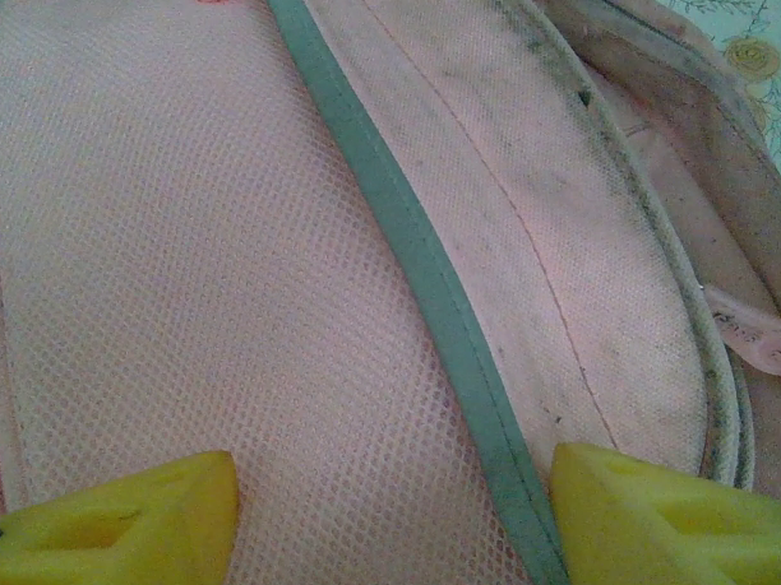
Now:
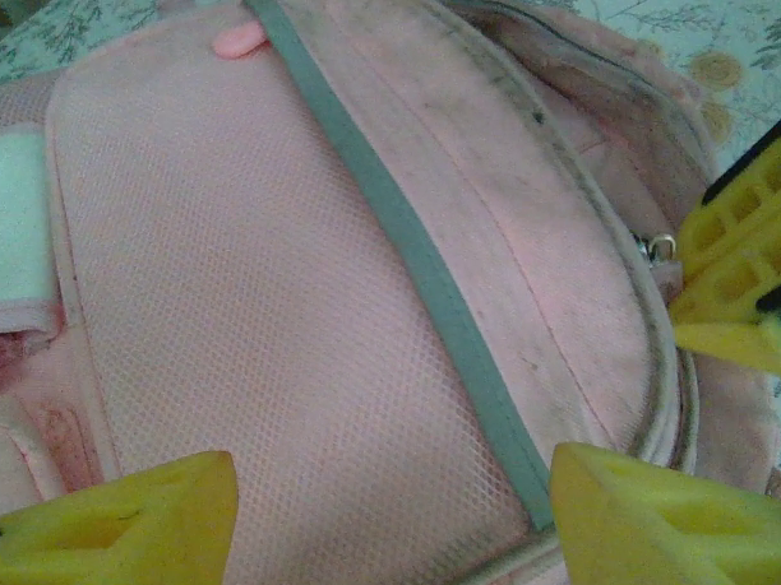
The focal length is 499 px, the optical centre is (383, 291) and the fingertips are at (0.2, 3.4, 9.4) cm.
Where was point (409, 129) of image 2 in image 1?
[421, 103]
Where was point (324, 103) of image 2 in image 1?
[318, 65]
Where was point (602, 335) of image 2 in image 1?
[648, 381]
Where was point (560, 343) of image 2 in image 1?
[596, 390]
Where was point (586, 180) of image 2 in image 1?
[639, 182]
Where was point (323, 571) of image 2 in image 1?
out of view
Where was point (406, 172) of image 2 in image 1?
[416, 160]
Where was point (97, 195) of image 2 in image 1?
[30, 161]
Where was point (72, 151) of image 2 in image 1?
[3, 102]
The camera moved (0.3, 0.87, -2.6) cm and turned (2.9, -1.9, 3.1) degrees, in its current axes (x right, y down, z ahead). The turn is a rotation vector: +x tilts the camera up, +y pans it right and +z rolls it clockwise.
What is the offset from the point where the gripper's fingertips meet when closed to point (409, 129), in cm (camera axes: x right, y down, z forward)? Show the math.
Match in image 1: (421, 103)
Lens distortion: small
With the camera's turn undone = (421, 103) rotated by (-2.9, 1.9, -3.1) degrees = (427, 129)
Shift in x = 427 - 409 = 18 px
Pixels from centre = 427 - 383 = 44 px
Depth = (focal length × move right - pixels from centre × move ahead) / shift = (499 × 0.3 - 44 × (-2.6)) / 18 = (149.7 - (-114.4)) / 18 = 264.1 / 18 = 14.7 cm
Right of the camera = (x - centre x) × depth / focal length = (409 - 383) × 14.7 / 499 = 0.8 cm
Down from the camera = (y - centre y) × depth / focal length = (129 - 291) × 14.7 / 499 = -4.8 cm
From the fingertips = (right, down, depth) - fingertips = (0.8, -4.8, 14.7) - (0.2, 3.4, 9.4) = (0.6, -8.2, 5.3) cm
Between the fingers? no
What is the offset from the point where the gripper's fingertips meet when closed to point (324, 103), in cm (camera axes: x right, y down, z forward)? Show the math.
Match in image 1: (318, 65)
Lens distortion: small
With the camera's turn undone = (318, 65) rotated by (-2.9, 1.9, -3.1) degrees = (325, 99)
Shift in y = 99 - 103 = -4 px, too small to triangulate
Depth by eye ≈ 15.4 cm
Right of the camera = (x - centre x) × depth / focal length = (324 - 383) × 15.4 / 499 = -1.8 cm
Down from the camera = (y - centre y) × depth / focal length = (103 - 291) × 15.4 / 499 = -5.8 cm
From the fingertips = (right, down, depth) - fingertips = (-1.8, -5.8, 15.4) - (0.2, 3.4, 9.4) = (-2.0, -9.2, 6.0) cm
Between the fingers? no
